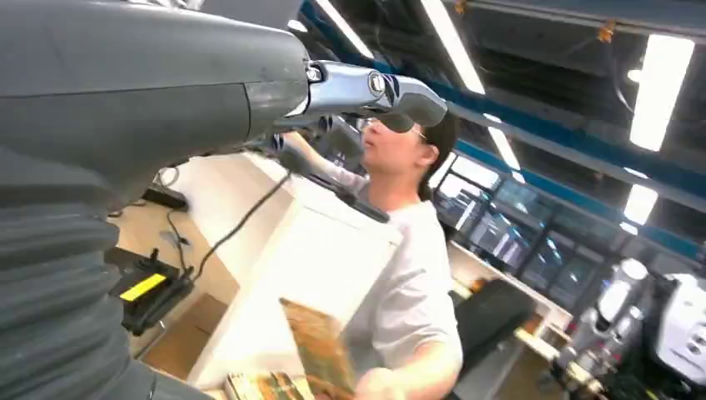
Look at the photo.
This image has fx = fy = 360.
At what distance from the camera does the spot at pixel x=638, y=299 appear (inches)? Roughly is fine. 55
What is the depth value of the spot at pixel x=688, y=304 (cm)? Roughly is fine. 126
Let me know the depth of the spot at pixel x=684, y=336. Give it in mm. 1252
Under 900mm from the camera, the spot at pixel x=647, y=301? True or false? False
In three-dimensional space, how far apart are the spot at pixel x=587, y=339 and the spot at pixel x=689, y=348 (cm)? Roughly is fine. 30
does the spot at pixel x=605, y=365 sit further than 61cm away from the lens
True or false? True
